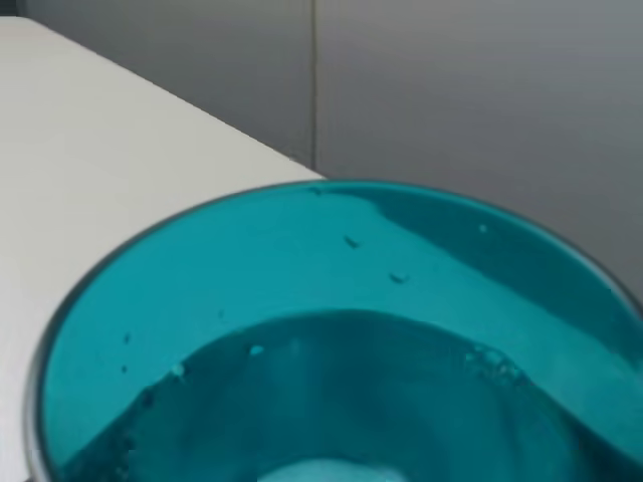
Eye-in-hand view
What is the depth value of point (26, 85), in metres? Approx. 0.363 metres.
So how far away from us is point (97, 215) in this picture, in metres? Approx. 0.271 metres.
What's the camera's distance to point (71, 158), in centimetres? Approx. 30.5 centimetres.
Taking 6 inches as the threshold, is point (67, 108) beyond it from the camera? Yep.
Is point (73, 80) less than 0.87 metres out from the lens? Yep.
